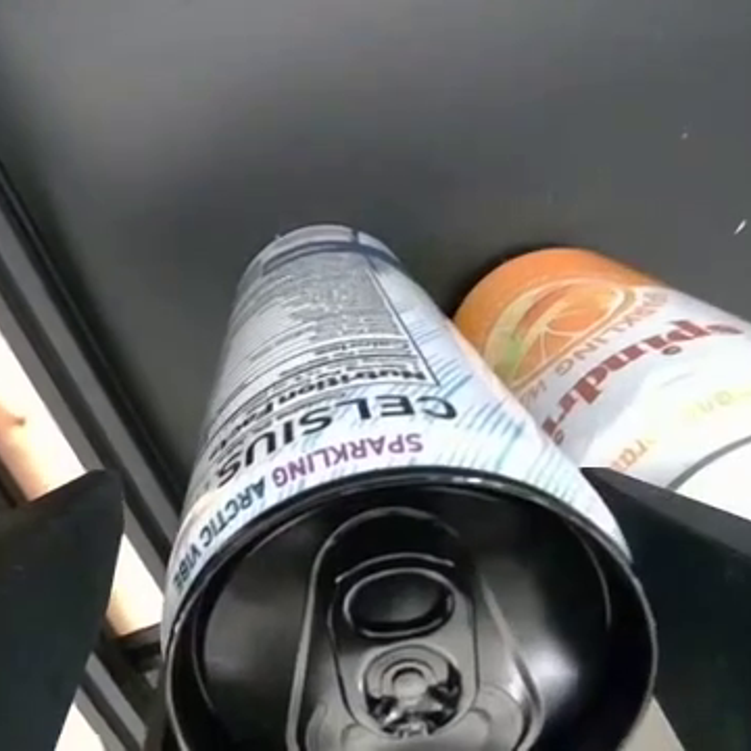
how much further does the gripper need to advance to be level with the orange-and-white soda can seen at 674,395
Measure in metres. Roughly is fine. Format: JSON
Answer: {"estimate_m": 0.02}
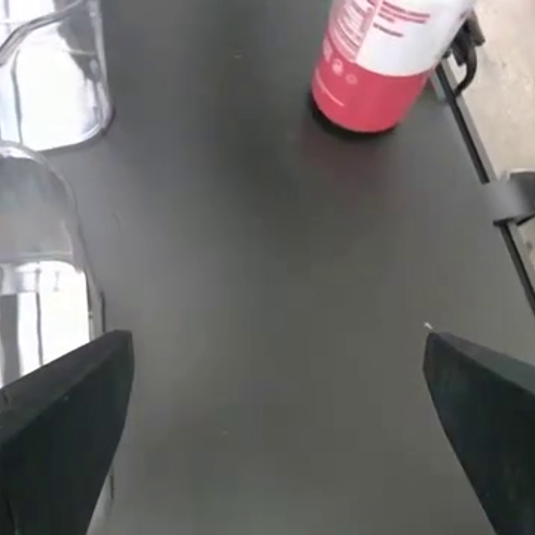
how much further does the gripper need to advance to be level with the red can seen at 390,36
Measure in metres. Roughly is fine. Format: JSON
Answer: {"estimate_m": 0.16}
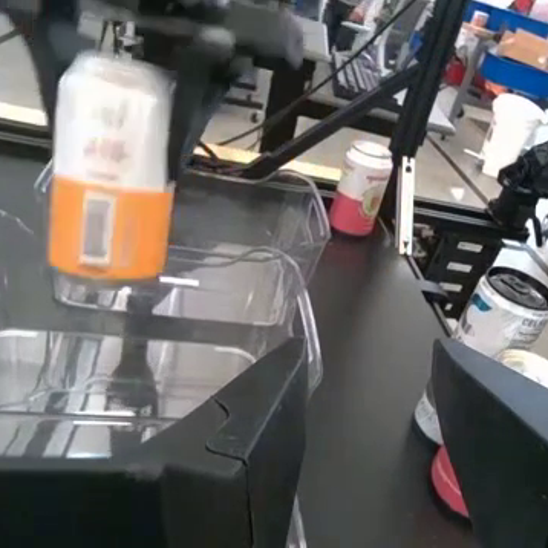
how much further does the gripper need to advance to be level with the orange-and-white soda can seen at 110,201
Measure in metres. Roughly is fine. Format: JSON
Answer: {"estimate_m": 0.18}
